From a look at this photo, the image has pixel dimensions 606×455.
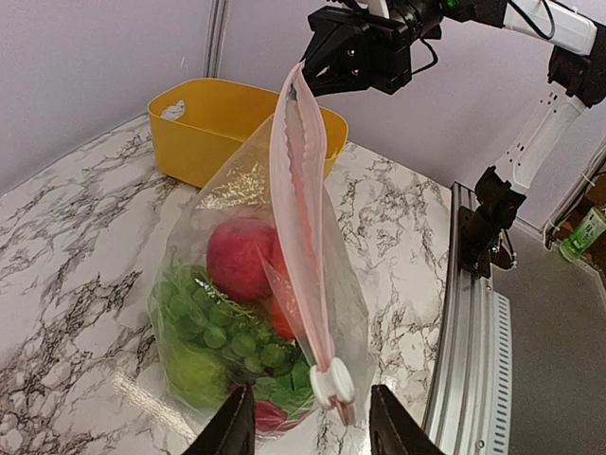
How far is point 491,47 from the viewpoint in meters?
0.538

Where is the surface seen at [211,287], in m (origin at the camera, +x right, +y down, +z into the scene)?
(-0.075, 0.041, 0.236)

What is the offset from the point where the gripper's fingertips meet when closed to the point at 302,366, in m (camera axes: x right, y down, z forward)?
(-0.006, 0.044, 0.128)

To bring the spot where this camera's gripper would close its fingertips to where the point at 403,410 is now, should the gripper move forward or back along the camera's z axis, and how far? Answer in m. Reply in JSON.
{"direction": "back", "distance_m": 0.019}

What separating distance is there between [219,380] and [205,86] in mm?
528

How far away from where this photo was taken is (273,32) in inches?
27.48

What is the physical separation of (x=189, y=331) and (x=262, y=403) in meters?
0.080

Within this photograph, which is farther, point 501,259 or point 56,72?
point 501,259

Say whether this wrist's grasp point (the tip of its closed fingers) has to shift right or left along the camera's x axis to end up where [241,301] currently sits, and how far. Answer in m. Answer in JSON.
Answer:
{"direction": "left", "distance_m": 0.051}

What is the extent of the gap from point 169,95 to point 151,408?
0.479 m

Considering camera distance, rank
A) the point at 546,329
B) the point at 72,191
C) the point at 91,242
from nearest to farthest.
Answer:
the point at 91,242, the point at 72,191, the point at 546,329

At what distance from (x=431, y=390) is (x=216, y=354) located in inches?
10.47

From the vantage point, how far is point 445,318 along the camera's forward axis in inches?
16.88

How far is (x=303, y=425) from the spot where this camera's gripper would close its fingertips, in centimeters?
23.6

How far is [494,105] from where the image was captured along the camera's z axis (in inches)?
23.98

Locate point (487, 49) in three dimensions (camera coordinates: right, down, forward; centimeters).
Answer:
(39.0, -40.2, 54.6)

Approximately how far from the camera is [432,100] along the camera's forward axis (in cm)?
66.2

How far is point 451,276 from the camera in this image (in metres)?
0.496

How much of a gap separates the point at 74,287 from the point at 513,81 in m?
0.883

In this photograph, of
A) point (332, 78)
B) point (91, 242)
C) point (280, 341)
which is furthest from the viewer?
point (91, 242)

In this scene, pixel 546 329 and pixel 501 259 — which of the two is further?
pixel 501 259

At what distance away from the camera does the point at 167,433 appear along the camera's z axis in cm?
24.2

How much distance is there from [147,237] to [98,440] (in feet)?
0.879

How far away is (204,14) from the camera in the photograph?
657mm

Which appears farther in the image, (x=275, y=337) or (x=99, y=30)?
(x=99, y=30)

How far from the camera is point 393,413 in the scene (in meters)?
0.073

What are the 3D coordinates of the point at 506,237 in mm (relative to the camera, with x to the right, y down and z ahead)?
(434, 8, 614)
